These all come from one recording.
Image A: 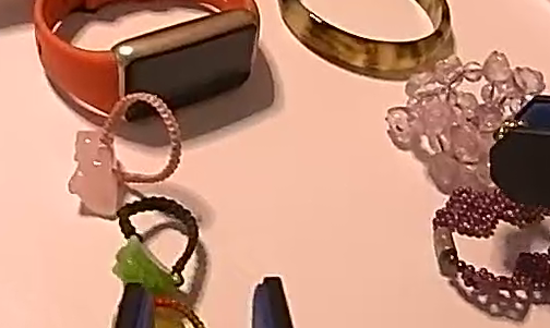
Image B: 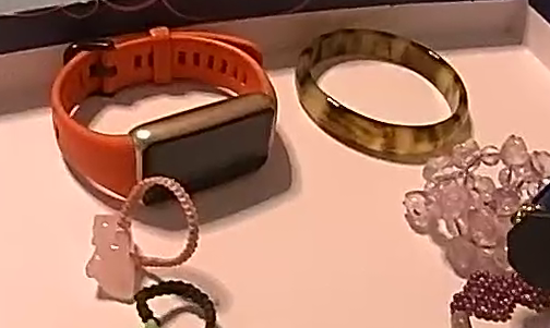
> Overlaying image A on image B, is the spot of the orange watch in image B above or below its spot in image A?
below
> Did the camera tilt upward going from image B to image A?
no
